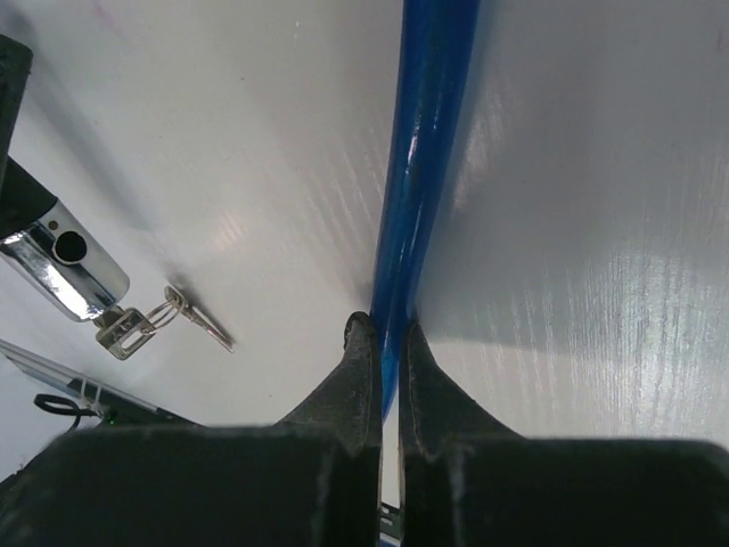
Operator: Who is nearer to the camera, the spot at [570, 182] or the spot at [455, 266]? Tell me briefly.
Robot: The spot at [570, 182].
Operator: Who is nearer to the camera, the spot at [641, 305] or the spot at [113, 513]? Tell me briefly.
Robot: The spot at [113, 513].
Operator: Who is nearer to the camera, the spot at [427, 299] or the spot at [381, 120]? Tell me briefly.
Robot: The spot at [381, 120].
Operator: At what distance from the camera does the spot at [535, 181] appear? Tell me briefly.
Robot: Roughly 3.7in from the viewpoint.
Operator: I want to know how far the spot at [427, 299] is from the spot at [641, 305]. Tell me briefly.
Robot: Looks like 2.2in.
